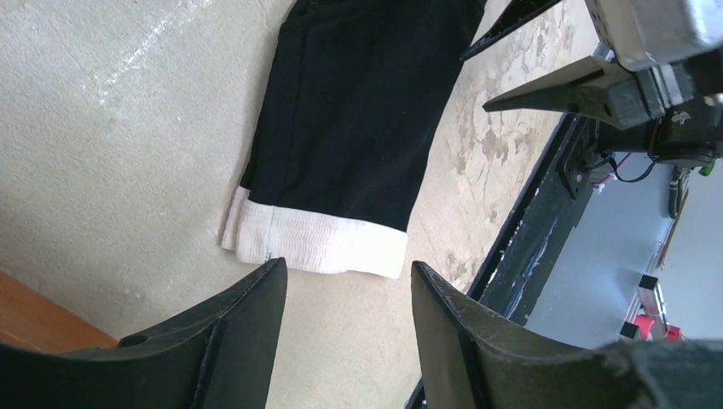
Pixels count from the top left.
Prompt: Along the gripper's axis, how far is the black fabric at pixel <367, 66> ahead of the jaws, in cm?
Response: It's 14.7 centimeters.

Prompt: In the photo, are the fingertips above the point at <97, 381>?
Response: Yes.

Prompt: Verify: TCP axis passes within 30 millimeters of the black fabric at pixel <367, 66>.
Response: Yes.

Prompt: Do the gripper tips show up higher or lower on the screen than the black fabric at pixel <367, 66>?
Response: The gripper tips are lower in the picture.

